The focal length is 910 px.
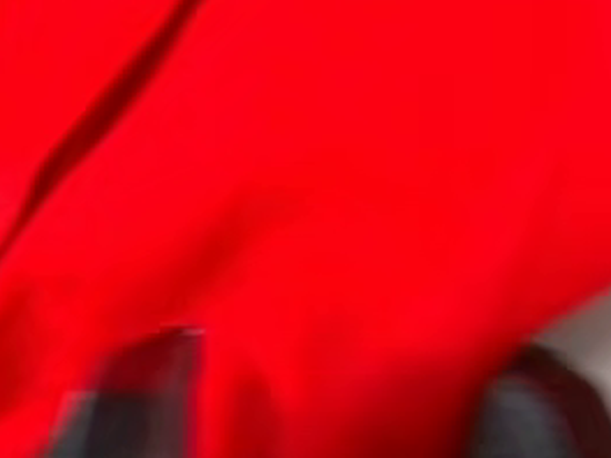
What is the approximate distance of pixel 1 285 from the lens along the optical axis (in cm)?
12.8

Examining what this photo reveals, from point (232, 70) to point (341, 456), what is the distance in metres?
0.049

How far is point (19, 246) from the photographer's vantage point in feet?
0.420

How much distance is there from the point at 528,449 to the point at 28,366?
78 mm

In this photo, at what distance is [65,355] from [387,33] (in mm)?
61

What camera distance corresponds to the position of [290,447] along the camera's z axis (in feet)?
0.307

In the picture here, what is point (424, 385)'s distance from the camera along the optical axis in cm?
8.8

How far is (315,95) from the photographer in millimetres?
105

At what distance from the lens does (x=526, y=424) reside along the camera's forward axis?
7.5 centimetres

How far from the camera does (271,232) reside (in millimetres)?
106

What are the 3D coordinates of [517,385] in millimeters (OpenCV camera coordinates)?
(19, 14, 80)

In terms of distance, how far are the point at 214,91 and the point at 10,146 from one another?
1.56 inches

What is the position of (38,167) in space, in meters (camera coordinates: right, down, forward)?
(-0.039, -0.009, 0.130)

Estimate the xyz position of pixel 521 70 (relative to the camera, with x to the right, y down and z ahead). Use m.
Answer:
(0.022, -0.016, 0.094)

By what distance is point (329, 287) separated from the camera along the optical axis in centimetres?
9.7

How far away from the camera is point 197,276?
11.1 cm

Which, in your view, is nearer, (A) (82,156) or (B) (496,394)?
(B) (496,394)

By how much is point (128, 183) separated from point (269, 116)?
0.022 m
